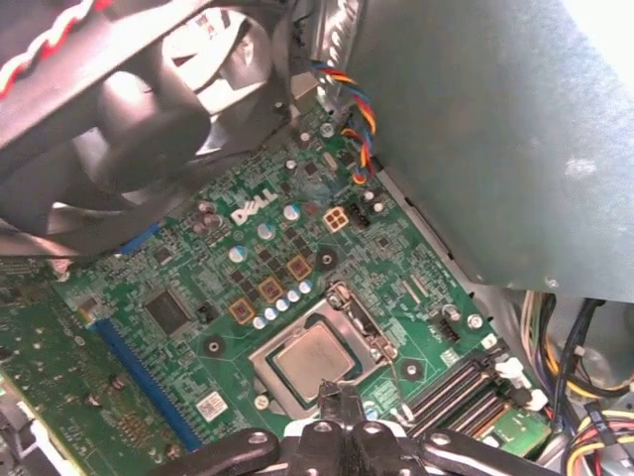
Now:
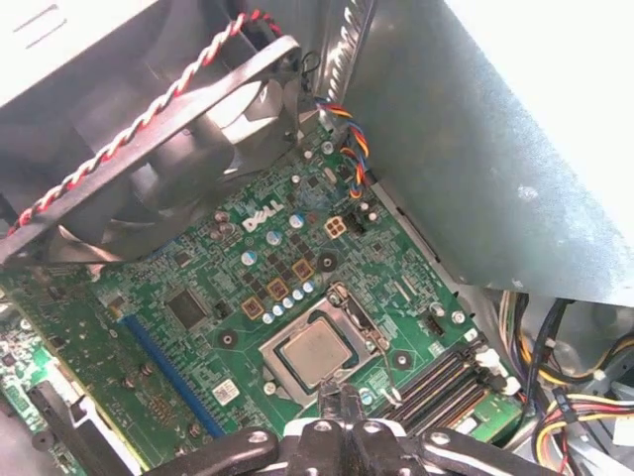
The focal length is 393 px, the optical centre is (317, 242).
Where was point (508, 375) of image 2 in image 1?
[532, 387]
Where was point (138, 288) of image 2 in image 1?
[112, 288]
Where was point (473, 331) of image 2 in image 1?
[491, 337]
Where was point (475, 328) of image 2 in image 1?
[494, 334]
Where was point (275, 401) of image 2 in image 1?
[268, 416]
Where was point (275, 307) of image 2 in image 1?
[268, 310]
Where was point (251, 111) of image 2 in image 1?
[235, 77]
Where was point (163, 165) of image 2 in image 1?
[115, 129]
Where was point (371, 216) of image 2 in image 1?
[377, 207]
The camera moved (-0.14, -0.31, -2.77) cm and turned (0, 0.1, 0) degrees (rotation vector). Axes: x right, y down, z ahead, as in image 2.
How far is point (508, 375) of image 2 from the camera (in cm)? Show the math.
Match in image 1: (532, 387)
Lens distortion: small
Without the rotation = (532, 387) rotated by (0, -0.1, 0) degrees = (531, 387)
Parallax in x = 531 − 508 = 23 px
Pixels from centre = 531 − 317 = 214 px
Depth = (focal length × move right − pixels from centre × move ahead) / parallax = (393 × (-0.14) − 214 × (-2.77)) / 23 = (-55.02 − (-592.78)) / 23 = 537.76 / 23 = 23.4 cm
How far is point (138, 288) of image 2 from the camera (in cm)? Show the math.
Match in image 1: (112, 288)
Lens distortion: small
Without the rotation = (112, 288) rotated by (0, -0.1, 0) degrees = (111, 288)
Parallax in x = 111 − 138 = -27 px
Pixels from centre = 111 − 317 = -206 px
Depth = (focal length × move right − pixels from centre × move ahead) / parallax = (393 × (-0.14) − (-206) × (-2.77)) / (-27) = (-55.02 − 570.62) / (-27) = -625.64 / (-27) = 23.2 cm
